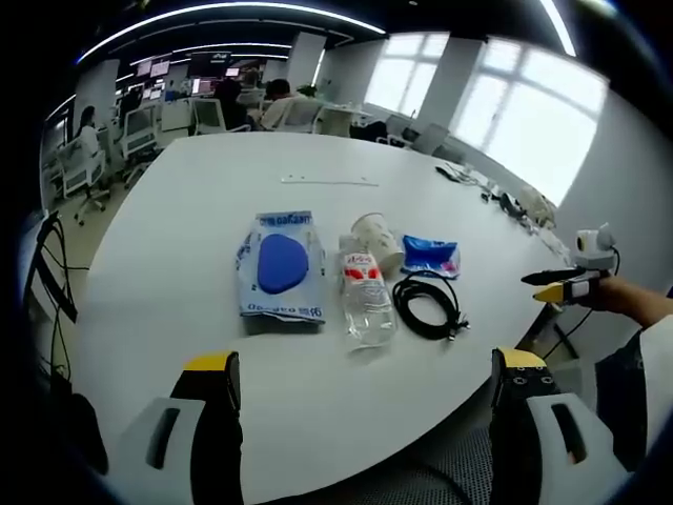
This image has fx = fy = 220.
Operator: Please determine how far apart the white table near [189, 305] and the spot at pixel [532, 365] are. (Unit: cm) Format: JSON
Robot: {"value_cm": 33.3}
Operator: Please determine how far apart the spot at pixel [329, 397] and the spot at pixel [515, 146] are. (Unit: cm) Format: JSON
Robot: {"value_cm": 276.6}
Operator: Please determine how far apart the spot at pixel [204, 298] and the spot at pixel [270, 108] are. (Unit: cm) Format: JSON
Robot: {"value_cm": 209.2}
